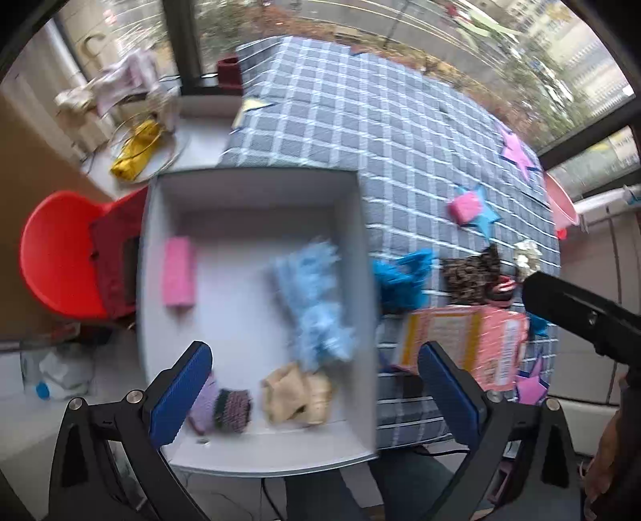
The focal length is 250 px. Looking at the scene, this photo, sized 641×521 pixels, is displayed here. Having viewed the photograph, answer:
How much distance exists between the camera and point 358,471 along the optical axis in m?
0.76

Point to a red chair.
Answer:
[60, 257]

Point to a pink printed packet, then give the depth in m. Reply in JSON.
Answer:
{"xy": [464, 341], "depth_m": 0.184}

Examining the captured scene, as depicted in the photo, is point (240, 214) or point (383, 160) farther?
point (383, 160)

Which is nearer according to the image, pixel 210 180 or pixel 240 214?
pixel 210 180

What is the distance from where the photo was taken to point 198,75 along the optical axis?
2.194 ft

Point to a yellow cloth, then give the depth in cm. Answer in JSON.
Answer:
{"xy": [136, 150], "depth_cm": 69.8}

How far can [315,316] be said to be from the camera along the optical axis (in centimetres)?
24.3

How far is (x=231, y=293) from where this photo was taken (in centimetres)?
27.3

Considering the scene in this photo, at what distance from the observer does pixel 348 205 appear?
0.25 m

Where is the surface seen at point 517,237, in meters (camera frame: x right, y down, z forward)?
(0.431, -0.076, 0.386)

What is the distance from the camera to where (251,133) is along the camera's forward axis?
0.31 metres

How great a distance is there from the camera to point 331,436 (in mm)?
235

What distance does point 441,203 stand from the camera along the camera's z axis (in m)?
0.35

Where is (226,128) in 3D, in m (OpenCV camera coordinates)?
(-0.378, -0.624, 0.874)

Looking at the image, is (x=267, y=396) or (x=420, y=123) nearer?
(x=267, y=396)

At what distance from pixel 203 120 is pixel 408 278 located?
1091 millimetres

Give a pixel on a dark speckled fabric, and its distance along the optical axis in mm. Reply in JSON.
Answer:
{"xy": [471, 276], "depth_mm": 300}

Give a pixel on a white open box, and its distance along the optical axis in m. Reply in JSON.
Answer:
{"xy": [160, 280], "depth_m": 0.206}

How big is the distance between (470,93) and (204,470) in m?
2.44

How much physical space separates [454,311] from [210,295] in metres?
0.26

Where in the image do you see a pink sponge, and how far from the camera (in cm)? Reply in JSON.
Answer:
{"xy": [179, 270], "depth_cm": 22.2}

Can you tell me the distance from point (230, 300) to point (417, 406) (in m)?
0.29
